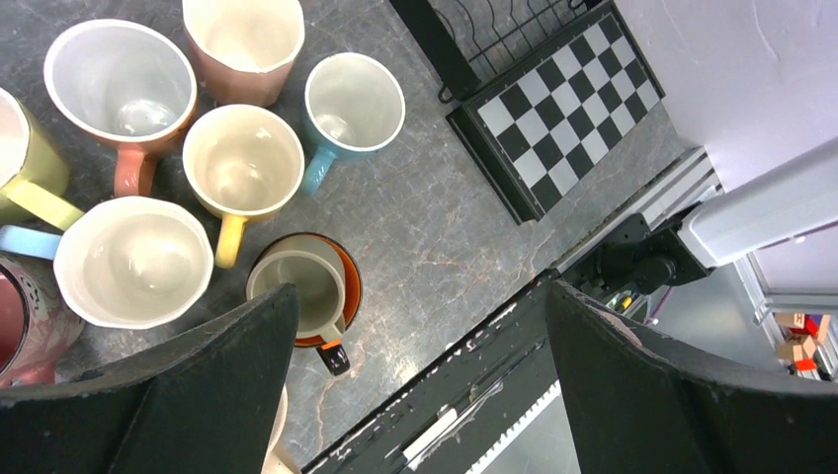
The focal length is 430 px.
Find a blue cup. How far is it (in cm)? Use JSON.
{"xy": [353, 120], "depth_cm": 42.2}
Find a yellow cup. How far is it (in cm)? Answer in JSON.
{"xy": [242, 148], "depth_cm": 36.2}
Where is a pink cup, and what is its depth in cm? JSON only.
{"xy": [41, 326], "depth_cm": 24.6}
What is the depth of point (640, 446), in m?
0.08
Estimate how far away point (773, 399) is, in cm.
5.2
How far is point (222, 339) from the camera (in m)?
0.09
